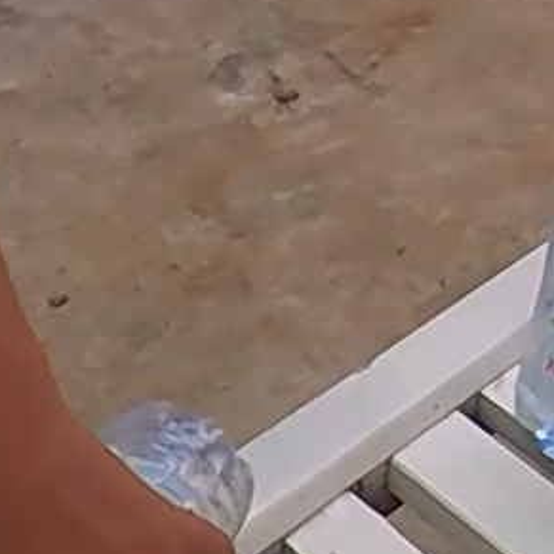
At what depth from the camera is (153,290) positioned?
1.21 m

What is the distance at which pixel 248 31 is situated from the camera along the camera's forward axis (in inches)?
62.76

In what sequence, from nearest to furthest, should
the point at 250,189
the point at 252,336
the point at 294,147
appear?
the point at 252,336, the point at 250,189, the point at 294,147

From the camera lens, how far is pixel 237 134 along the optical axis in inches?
55.92

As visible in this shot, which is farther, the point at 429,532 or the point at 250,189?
the point at 250,189

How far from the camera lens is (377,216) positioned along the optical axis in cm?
130.5

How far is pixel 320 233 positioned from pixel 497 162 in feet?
0.94

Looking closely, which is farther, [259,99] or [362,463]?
[259,99]

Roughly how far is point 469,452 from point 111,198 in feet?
2.82

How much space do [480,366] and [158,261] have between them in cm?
73.2

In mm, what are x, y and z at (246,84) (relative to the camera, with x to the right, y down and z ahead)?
(-40, -261, 1499)

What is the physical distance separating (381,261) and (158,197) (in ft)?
0.94

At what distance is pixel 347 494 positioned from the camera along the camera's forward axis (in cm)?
50.4

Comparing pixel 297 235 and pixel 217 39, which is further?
pixel 217 39

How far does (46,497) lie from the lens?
30.1 centimetres

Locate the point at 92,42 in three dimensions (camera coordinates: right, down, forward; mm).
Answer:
(-257, -327, 1568)

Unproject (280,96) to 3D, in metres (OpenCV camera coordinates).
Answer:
(0.006, -0.244, 1.484)

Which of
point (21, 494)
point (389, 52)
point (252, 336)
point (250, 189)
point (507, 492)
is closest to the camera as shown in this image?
point (21, 494)

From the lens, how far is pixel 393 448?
1.709 ft

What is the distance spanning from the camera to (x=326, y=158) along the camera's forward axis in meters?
1.40

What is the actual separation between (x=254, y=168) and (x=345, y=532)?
87.1 centimetres

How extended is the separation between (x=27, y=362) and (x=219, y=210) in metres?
0.96

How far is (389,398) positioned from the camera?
1.738 feet
